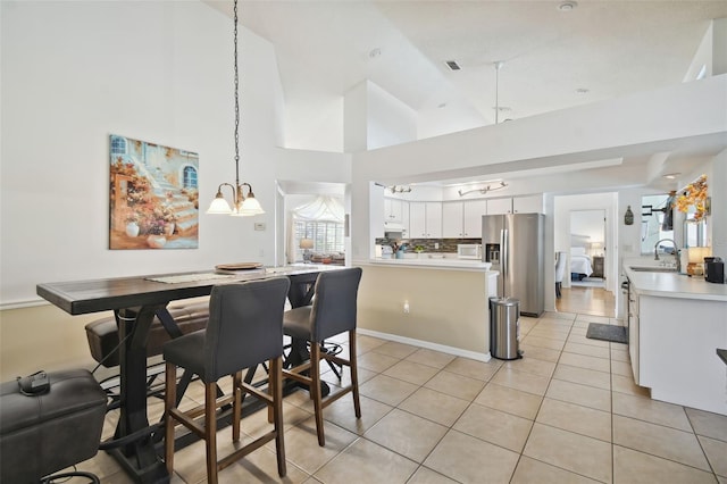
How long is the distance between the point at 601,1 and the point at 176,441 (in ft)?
14.4

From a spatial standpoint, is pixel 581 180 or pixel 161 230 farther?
pixel 581 180

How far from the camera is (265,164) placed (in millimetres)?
3959

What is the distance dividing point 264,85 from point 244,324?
11.1ft

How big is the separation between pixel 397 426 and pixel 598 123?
2974mm

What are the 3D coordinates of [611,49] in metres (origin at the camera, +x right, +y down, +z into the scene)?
(2.45, -1.90, 3.19)

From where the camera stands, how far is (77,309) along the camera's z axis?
1.37 meters

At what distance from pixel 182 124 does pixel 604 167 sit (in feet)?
19.3

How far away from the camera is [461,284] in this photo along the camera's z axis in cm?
362

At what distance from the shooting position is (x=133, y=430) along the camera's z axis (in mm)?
1797

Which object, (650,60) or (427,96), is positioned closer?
(650,60)

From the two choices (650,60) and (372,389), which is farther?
(650,60)

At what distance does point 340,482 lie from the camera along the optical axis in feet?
5.62

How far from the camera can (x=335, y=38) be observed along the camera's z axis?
12.0 feet

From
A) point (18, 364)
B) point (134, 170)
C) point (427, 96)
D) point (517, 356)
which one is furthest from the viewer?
point (427, 96)

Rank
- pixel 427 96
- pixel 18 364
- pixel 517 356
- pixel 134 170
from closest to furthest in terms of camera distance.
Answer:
1. pixel 18 364
2. pixel 134 170
3. pixel 517 356
4. pixel 427 96

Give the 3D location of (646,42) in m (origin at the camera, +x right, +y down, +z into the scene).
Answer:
(2.64, -1.86, 3.01)

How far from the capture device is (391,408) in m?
2.45

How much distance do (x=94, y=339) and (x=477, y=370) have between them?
3217mm

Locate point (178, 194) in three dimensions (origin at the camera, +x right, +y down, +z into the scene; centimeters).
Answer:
(-182, -46, 318)

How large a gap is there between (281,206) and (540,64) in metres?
3.69

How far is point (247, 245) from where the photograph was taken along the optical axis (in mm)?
3783

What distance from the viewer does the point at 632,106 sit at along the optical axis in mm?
2678
